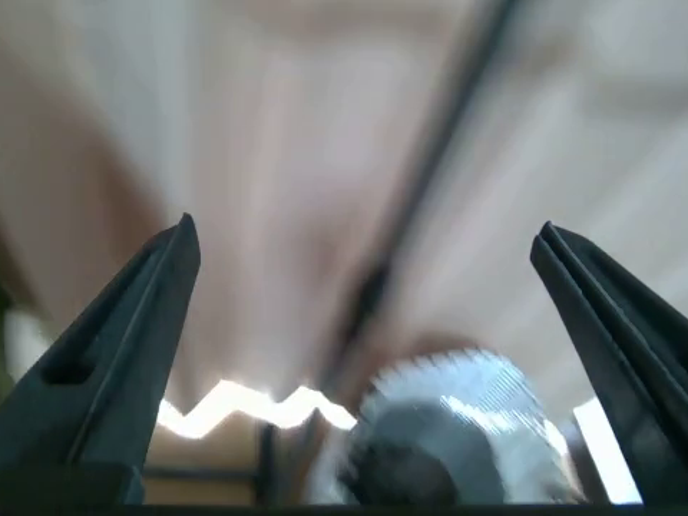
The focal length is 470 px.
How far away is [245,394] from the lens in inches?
39.08

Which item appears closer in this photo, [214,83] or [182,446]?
[214,83]

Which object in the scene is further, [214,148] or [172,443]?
[172,443]

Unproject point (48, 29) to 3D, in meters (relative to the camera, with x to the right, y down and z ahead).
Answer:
(-0.244, -0.188, 0.372)

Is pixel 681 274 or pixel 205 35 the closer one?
pixel 205 35

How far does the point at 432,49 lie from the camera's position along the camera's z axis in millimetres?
433

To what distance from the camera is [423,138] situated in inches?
20.25

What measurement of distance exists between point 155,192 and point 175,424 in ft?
2.030

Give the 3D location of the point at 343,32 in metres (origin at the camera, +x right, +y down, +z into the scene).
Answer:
(-0.001, -0.199, 0.408)

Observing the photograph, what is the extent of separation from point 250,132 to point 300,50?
0.335 feet

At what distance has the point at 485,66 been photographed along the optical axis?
454mm

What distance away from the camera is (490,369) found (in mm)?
789

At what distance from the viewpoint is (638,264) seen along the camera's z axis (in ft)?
2.325

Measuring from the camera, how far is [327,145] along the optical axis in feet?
1.669

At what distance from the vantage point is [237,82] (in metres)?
0.432

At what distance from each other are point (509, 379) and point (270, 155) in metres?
0.544

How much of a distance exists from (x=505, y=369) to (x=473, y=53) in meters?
0.529

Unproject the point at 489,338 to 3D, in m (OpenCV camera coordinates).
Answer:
(0.271, 0.151, 0.868)

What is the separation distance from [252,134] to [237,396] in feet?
2.233

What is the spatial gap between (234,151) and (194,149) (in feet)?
0.136

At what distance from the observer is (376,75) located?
446mm
